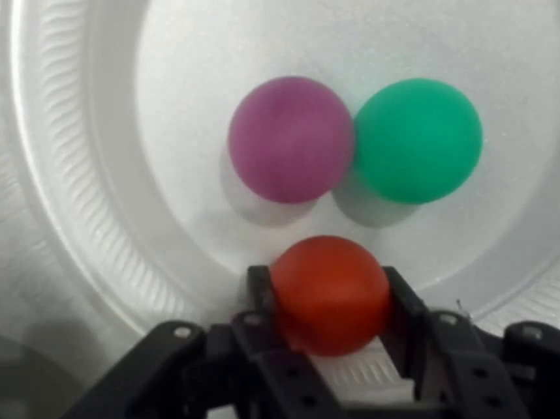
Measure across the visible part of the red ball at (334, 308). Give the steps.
Actual span ≈ 3.8 cm
Edges: (310, 237), (350, 353)
Span in pixels = √((350 - 310)² + (353 - 237)²) = 123 px
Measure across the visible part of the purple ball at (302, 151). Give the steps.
Actual span ≈ 3.7 cm
Edges: (246, 95), (335, 184)
Span in pixels = √((335 - 246)² + (184 - 95)²) = 126 px
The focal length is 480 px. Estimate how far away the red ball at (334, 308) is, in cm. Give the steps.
Distance = focal length × actual span / span in pixels = 480 × 3.8 / 123 = 14.8 cm
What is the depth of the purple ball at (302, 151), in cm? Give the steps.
Distance = focal length × actual span / span in pixels = 480 × 3.7 / 126 = 14.1 cm
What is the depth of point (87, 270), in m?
0.16
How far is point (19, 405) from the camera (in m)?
0.19
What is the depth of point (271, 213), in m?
0.18
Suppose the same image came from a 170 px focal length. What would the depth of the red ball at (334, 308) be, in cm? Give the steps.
Distance = focal length × actual span / span in pixels = 170 × 3.8 / 123 = 5.3 cm
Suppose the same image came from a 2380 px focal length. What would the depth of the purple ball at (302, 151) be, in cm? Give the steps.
Distance = focal length × actual span / span in pixels = 2380 × 3.7 / 126 = 69.9 cm
